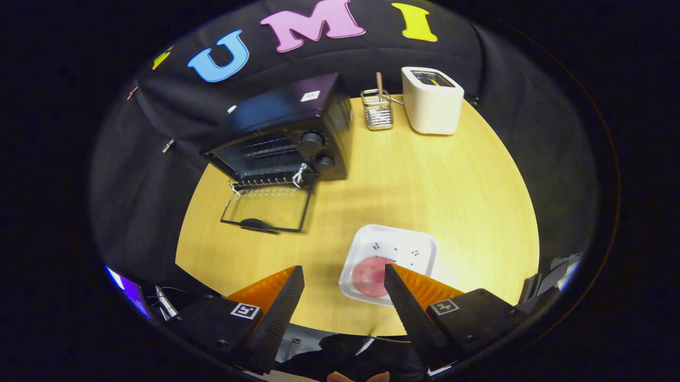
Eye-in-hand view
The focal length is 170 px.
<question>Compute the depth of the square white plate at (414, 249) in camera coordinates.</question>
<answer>28.5 centimeters</answer>
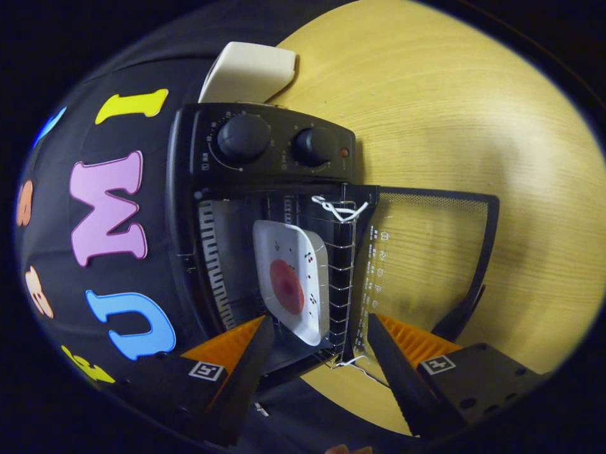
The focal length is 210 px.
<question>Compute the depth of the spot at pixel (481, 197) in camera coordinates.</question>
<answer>10.6 centimeters</answer>
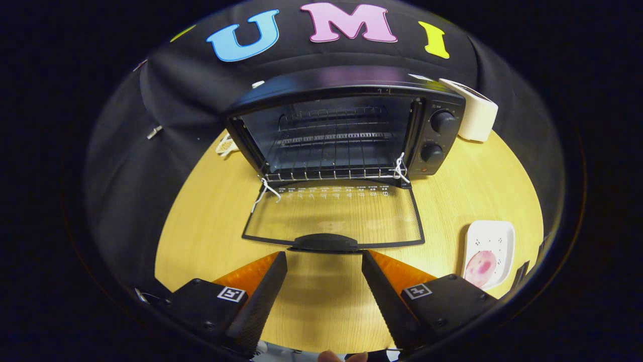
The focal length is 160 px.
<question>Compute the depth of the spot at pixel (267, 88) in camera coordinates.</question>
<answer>22.1 centimeters</answer>
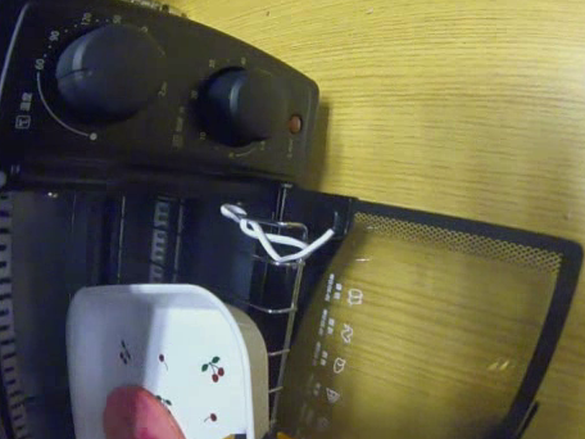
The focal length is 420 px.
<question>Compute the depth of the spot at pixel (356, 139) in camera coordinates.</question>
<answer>23.0 centimeters</answer>
